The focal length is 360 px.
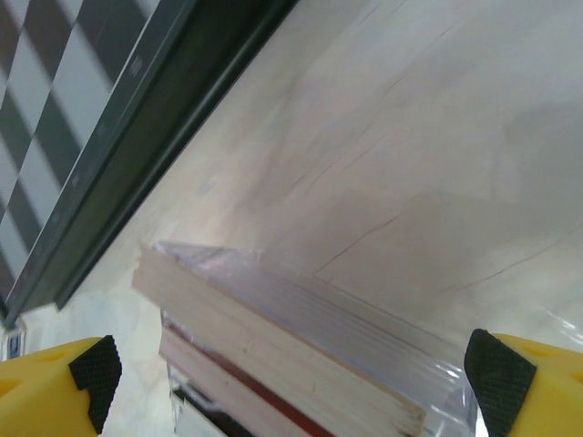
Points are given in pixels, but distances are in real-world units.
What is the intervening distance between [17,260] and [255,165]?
0.213 m

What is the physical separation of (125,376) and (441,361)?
25.1 centimetres

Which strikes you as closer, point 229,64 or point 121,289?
point 229,64

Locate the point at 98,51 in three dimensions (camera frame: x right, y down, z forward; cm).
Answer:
(-8.4, -7.5, 15.8)

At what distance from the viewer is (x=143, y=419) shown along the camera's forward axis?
282mm

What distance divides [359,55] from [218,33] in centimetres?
5.6

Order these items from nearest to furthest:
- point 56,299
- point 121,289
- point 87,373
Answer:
point 87,373 → point 121,289 → point 56,299

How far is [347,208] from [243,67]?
8.0cm

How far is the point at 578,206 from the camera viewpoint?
4.14 inches

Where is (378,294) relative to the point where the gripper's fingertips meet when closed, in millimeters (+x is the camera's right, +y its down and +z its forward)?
(36, -4, 54)

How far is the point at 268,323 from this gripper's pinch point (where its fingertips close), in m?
0.011

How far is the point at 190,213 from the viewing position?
0.204 m

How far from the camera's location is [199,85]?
0.530 ft

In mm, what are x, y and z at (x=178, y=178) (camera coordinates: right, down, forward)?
(-62, -23, 204)

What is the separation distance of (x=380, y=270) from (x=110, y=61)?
14.6cm

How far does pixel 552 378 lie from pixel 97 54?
0.193m

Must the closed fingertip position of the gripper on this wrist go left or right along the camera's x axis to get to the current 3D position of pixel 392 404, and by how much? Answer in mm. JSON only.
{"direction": "right", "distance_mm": 22}

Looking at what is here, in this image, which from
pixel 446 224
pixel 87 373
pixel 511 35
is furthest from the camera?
pixel 446 224

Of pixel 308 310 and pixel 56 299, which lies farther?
pixel 56 299

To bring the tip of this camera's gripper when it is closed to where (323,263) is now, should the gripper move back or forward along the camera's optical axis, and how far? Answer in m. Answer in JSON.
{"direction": "forward", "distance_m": 0.066}

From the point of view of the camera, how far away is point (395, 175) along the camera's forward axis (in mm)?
134

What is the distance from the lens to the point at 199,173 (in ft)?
0.634

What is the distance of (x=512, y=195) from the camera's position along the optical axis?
0.374 ft

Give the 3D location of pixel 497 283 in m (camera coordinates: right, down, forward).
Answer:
(0.072, 0.022, 0.121)

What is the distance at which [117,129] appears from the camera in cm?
16.1

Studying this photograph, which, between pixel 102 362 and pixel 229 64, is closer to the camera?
pixel 102 362

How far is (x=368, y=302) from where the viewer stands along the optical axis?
15.0cm
